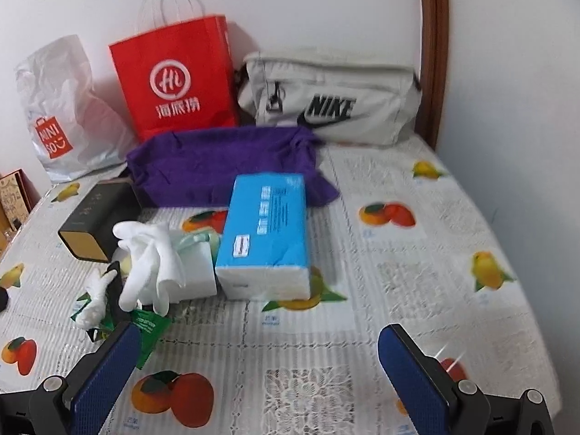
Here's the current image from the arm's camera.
estimated width of the blue tissue pack: 8.4 centimeters
farthest of the purple towel at [191, 168] and the blue tissue pack: the purple towel
depth at the green packet at [151, 324]: 24.2 centimeters
